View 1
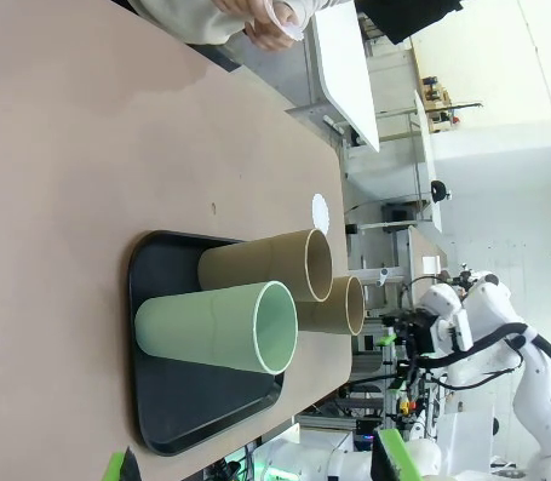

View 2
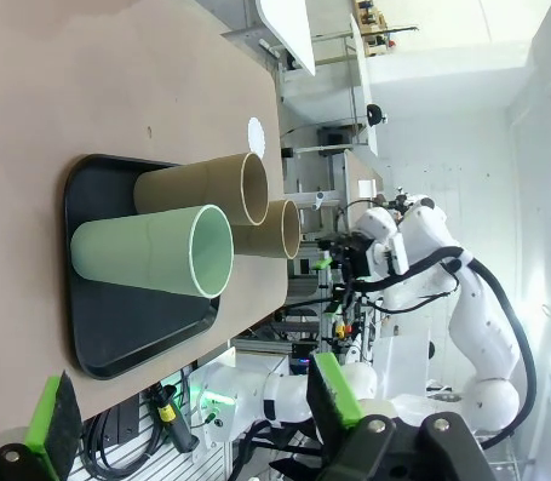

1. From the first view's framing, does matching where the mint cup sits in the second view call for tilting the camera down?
Yes.
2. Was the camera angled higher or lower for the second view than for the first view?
Lower.
